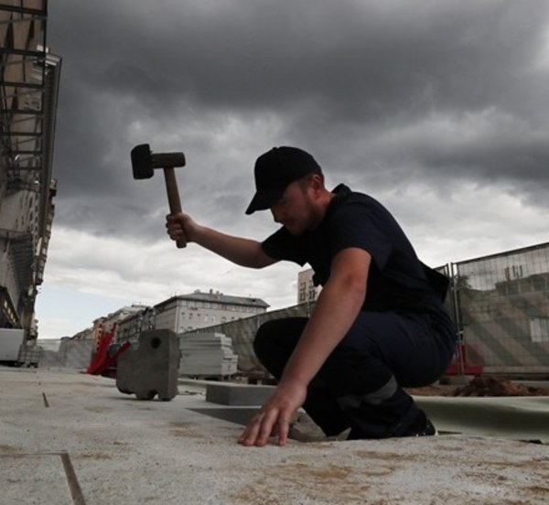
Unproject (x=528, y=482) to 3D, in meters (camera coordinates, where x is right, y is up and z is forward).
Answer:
(0.63, -0.57, 1.15)

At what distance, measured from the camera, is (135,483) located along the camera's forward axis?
104 cm

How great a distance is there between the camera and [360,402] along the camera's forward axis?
1.98m

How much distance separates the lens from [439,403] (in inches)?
170

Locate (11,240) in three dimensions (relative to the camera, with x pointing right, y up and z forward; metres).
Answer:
(-11.76, 0.55, 20.92)

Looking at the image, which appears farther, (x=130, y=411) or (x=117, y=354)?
(x=117, y=354)

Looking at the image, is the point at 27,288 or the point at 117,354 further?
the point at 27,288

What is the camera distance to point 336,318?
1.55 meters

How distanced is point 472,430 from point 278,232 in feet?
6.64

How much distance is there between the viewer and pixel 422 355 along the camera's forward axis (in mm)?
2041

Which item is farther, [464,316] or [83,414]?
[464,316]

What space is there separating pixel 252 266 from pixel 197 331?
755 inches

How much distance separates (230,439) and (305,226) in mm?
971

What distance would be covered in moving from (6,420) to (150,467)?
1251 millimetres

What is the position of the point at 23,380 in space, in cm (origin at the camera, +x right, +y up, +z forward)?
(-357, -181, 664)

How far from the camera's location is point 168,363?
3791 millimetres

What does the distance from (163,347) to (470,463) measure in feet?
9.30

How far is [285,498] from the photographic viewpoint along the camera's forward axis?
3.14 ft

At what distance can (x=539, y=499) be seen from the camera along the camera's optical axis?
1000 mm

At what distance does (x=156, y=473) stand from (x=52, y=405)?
7.02 feet

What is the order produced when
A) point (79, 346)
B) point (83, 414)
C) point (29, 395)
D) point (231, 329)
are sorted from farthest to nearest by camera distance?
point (79, 346) → point (231, 329) → point (29, 395) → point (83, 414)

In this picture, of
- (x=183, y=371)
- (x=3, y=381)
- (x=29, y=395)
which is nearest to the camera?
(x=29, y=395)

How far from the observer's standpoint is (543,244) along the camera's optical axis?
7590mm
